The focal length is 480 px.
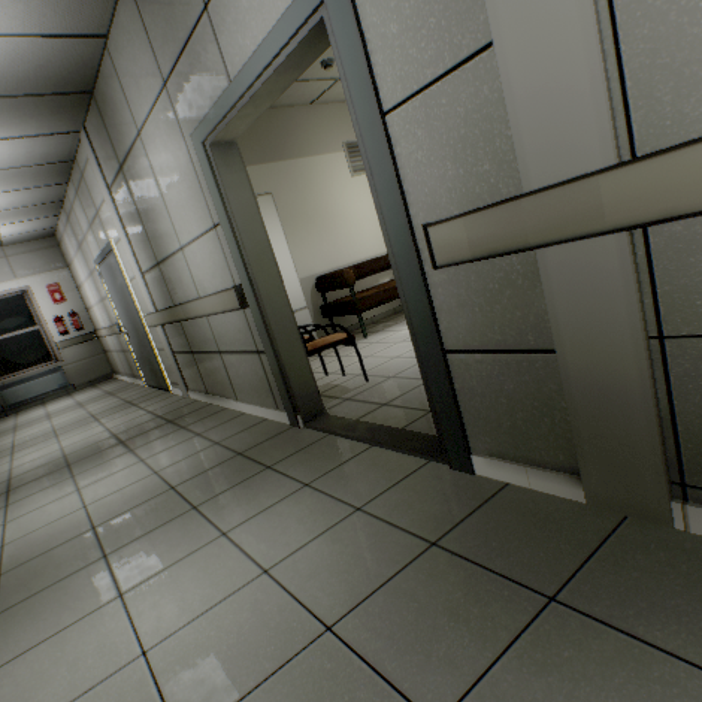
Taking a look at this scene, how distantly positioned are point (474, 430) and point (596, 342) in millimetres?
778

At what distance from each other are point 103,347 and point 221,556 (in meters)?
10.0

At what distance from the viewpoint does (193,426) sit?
463cm

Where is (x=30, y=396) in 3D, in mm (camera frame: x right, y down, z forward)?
(-6742, 985, 10143)

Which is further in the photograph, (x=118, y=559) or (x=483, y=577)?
(x=118, y=559)

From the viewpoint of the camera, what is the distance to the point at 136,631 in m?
1.82

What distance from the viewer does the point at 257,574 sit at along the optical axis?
1949 mm

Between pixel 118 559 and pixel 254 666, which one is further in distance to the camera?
pixel 118 559

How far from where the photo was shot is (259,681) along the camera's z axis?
55.6 inches

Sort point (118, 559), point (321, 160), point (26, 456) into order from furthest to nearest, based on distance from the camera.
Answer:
point (321, 160), point (26, 456), point (118, 559)

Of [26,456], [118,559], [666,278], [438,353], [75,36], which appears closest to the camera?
[666,278]

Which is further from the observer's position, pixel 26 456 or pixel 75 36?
pixel 26 456

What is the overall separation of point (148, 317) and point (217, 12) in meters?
4.20

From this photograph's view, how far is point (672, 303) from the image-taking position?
1323 mm

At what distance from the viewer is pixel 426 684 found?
124cm

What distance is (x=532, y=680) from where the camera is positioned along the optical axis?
1.16 metres

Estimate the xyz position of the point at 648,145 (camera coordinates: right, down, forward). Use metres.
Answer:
(0.77, -0.53, 1.25)

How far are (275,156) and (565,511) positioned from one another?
6233mm

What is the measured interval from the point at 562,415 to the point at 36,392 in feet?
37.0

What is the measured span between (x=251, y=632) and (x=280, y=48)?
2.45m

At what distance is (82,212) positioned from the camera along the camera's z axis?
7280 mm

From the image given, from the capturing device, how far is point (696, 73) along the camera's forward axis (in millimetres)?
1126

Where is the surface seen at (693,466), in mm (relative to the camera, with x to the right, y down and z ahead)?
(1041, 354, 1423)
